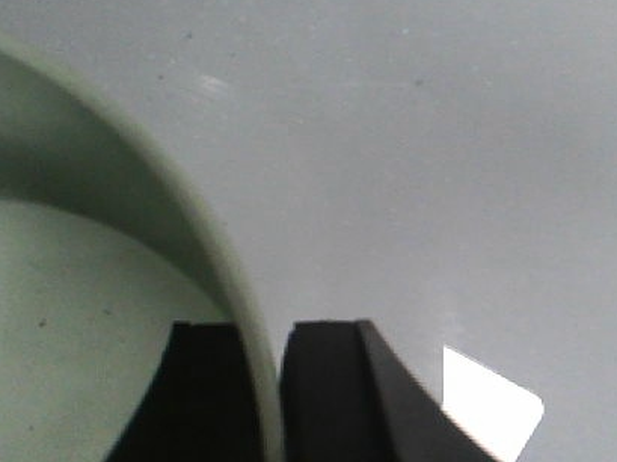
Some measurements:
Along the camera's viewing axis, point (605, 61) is 17.2 cm out.
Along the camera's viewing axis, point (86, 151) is 15.8 cm out.
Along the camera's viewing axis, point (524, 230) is 17.8 cm out.
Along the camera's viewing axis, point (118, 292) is 16.7 cm out.
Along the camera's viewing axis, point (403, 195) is 17.9 cm out.
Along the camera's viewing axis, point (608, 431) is 18.4 cm out.
